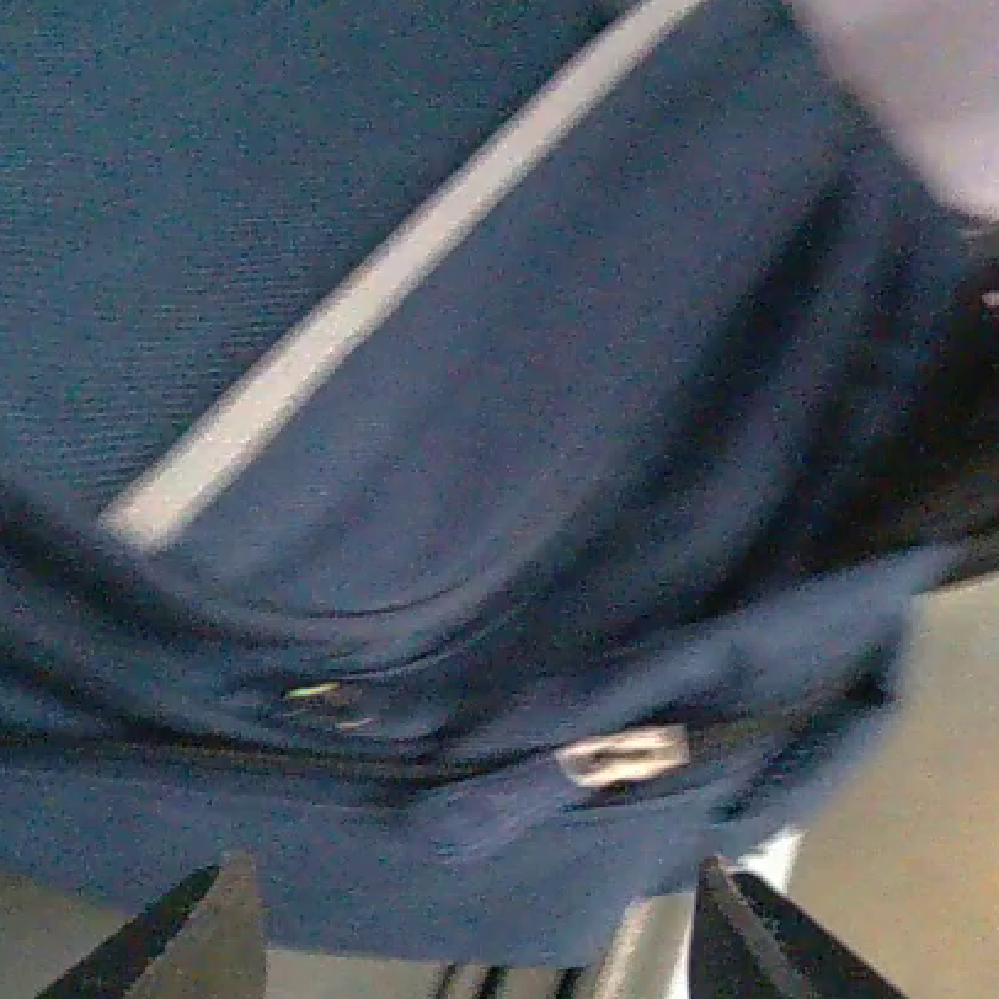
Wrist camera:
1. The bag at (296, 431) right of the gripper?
No.
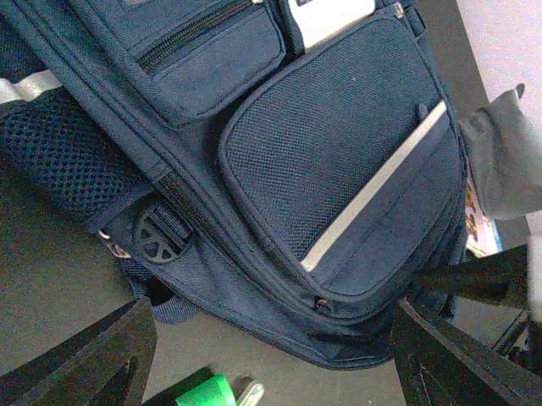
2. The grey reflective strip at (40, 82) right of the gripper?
No.
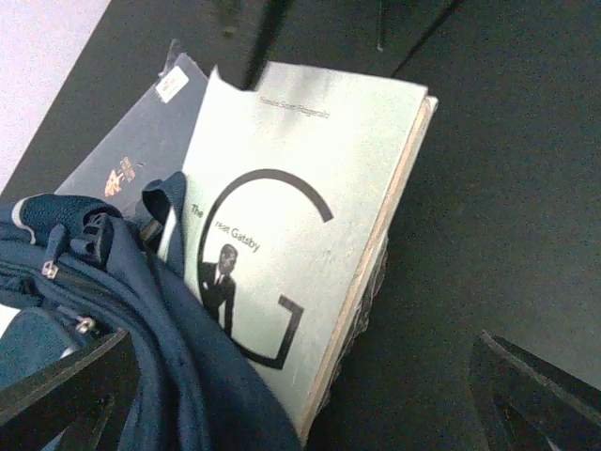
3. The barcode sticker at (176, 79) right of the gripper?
No.
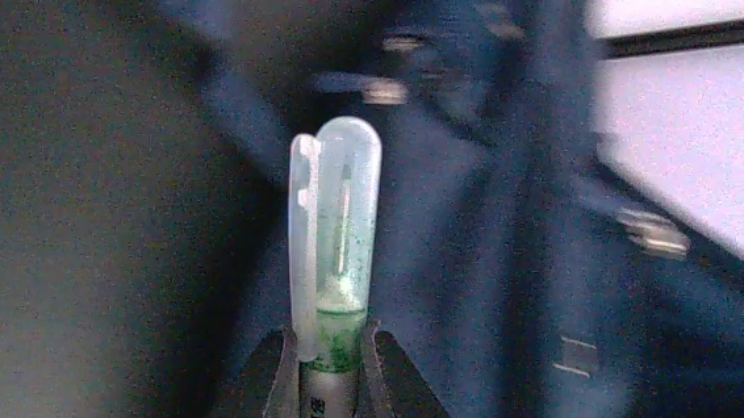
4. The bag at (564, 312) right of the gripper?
Yes.
